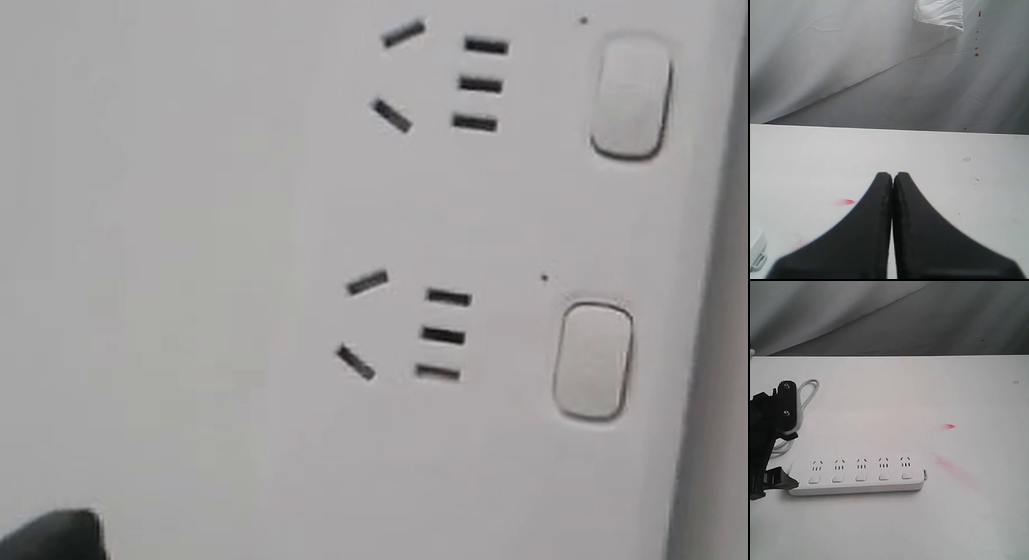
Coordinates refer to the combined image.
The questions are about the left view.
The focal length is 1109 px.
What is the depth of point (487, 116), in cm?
18.1
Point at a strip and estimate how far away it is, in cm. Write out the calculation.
Pixel: (509, 299)
Edge pixels: (271, 360), (686, 413)
Span in pixels = √((686 − 271)² + (413 − 360)²) = 418 px
Real span ≈ 6.9 cm
Distance from the camera = focal length × real span ÷ span in pixels = 1109 × 6.9 ÷ 418 = 18.3 cm
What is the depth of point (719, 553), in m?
0.203
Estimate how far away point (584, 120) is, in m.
0.178
